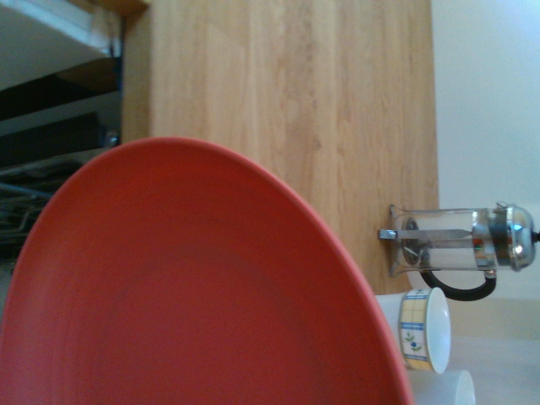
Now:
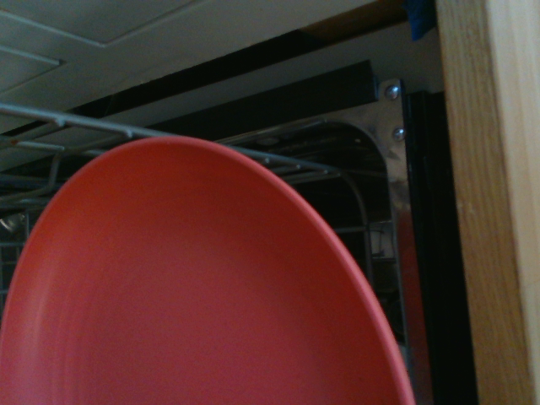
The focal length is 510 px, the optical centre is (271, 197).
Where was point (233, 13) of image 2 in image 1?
out of view
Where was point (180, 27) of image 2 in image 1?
out of view
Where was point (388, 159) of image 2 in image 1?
hidden
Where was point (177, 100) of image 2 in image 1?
out of view
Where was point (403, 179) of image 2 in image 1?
hidden
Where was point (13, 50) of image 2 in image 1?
out of view
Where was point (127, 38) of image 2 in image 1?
out of view
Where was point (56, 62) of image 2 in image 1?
out of view
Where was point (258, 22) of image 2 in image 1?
out of view
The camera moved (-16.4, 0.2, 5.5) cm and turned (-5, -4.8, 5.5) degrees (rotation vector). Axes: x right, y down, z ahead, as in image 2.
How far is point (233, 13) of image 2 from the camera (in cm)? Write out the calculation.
Match in image 1: out of view, so can't triangulate
Depth by eye ~ 29.0 cm
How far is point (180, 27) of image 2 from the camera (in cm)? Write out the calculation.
Match in image 1: out of view, so can't triangulate
Depth by eye ~ 30.4 cm
